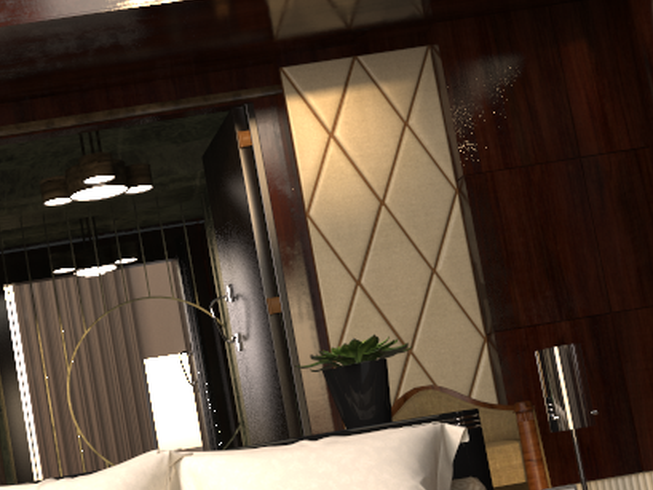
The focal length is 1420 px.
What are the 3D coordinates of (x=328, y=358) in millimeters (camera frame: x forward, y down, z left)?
(3224, 257, -3)

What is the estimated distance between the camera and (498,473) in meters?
4.98

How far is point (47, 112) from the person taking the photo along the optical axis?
555 centimetres

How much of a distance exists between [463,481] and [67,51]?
2690 millimetres

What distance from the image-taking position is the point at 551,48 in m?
5.70

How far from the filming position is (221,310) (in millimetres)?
7324

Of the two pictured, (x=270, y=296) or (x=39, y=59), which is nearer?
(x=39, y=59)

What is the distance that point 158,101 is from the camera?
5631 millimetres

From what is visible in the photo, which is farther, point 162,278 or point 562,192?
point 162,278

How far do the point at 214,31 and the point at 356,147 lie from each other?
30.2 inches

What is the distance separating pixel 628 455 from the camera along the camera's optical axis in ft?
17.9

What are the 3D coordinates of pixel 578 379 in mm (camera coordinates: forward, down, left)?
(3109, 289, -534)

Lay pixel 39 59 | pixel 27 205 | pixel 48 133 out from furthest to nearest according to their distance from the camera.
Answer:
pixel 27 205
pixel 48 133
pixel 39 59

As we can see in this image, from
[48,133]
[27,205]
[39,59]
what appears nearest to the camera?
[39,59]

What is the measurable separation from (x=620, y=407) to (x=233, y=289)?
170cm

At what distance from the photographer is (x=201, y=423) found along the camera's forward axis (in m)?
7.20

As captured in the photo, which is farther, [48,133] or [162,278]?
[162,278]

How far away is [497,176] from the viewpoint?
5.56 m

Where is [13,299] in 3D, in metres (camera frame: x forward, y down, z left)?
(7.15, 0.27, 1.60)

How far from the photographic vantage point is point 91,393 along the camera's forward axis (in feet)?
23.4

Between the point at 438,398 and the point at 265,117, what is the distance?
1.31 m

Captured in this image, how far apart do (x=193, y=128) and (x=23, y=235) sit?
111 centimetres

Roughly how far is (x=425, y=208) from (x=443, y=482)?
10.2ft
